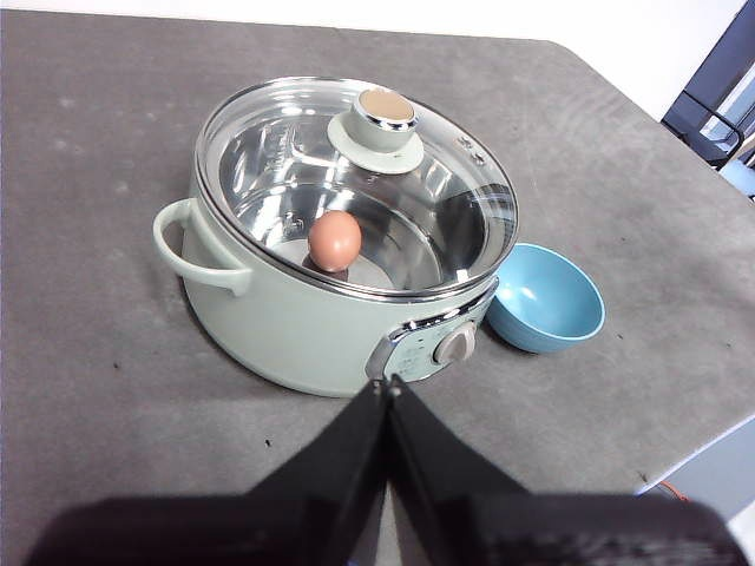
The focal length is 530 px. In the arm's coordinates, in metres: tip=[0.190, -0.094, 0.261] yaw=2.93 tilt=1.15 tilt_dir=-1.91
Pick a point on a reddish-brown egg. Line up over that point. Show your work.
Reddish-brown egg: at (336, 241)
Where the gripper would land: below the image
Error right in the image ≈ 0.007 m
Error up in the image ≈ 0.242 m
Image right, in the arm's axes = (cos(yaw), sin(yaw)) = (cos(2.93), sin(2.93)) = (-0.978, 0.210)
Image up, in the arm's axes = (-sin(yaw), cos(yaw)) = (-0.210, -0.978)
Move = error right × image right + error up × image up = 0.007 × (-0.978, 0.210) + 0.242 × (-0.210, -0.978) = (-0.058, -0.235) m
Goal = tip + move = (0.190, -0.094) + (-0.058, -0.235) = (0.132, -0.329) m
Length of the move = √((-0.058)² + (-0.235)²) = 0.242 m
Lined up already (within 0.02 m)? 0.242 ≥ 0.02, so no
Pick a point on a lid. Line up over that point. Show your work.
Lid: at (448, 195)
Where the gripper would land: below the image
Error right in the image ≈ 0.100 m
Error up in the image ≈ 0.314 m
Image right, in the arm's axes = (cos(yaw), sin(yaw)) = (cos(2.93), sin(2.93)) = (-0.978, 0.210)
Image up, in the arm's axes = (-sin(yaw), cos(yaw)) = (-0.210, -0.978)
Move = error right × image right + error up × image up = 0.100 × (-0.978, 0.210) + 0.314 × (-0.210, -0.978) = (-0.164, -0.286) m
Goal = tip + move = (0.190, -0.094) + (-0.164, -0.286) = (0.026, -0.380) m
Length of the move = √((-0.164)² + (-0.286)²) = 0.330 m
Lined up already (within 0.02 m)? 0.330 ≥ 0.02, so no
